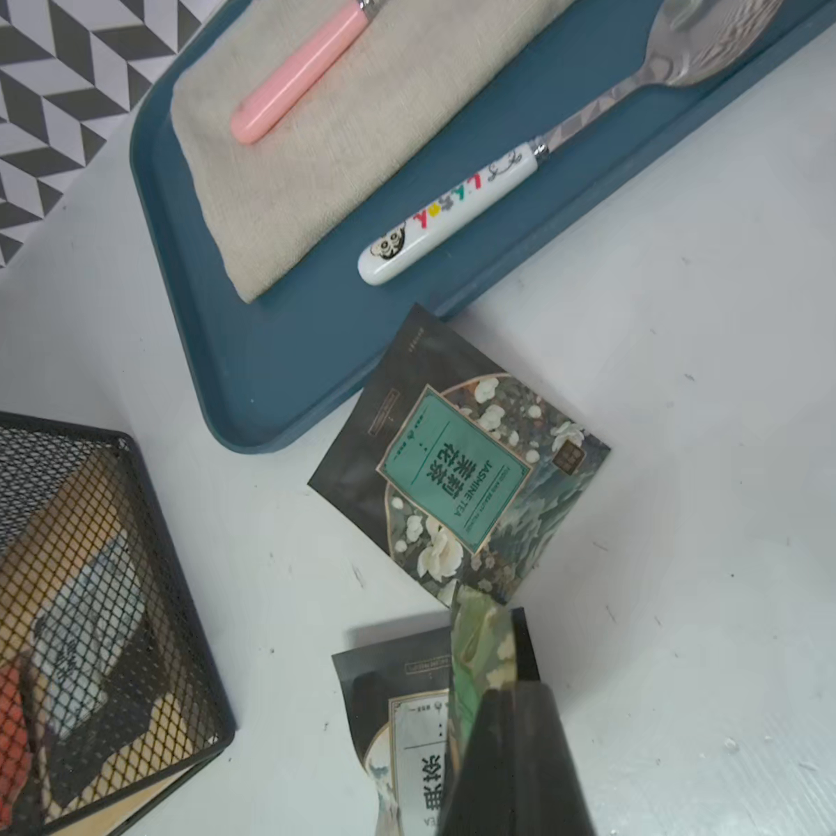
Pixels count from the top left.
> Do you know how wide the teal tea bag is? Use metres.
0.092 m
